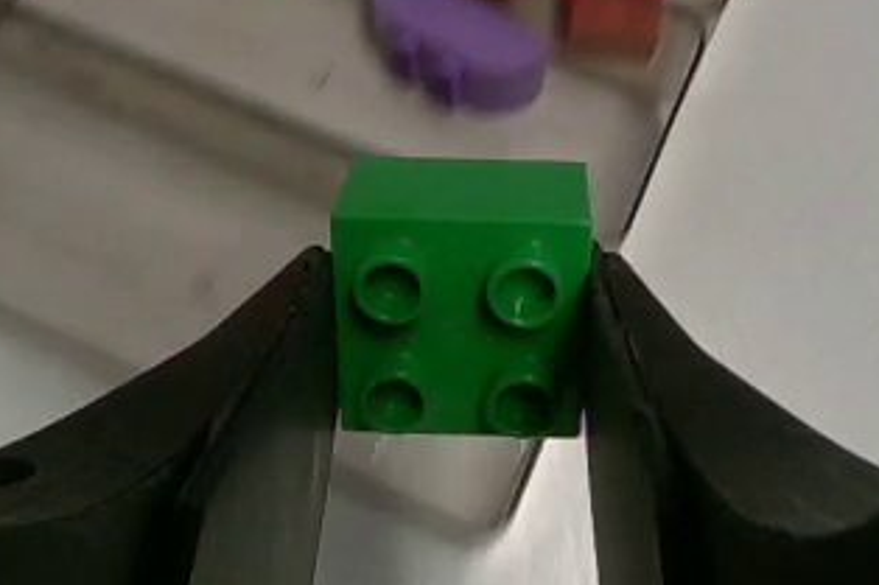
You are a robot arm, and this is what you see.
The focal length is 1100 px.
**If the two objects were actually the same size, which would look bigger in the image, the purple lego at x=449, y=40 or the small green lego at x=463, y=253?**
The small green lego

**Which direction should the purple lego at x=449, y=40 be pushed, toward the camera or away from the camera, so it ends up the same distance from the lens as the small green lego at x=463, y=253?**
Toward the camera

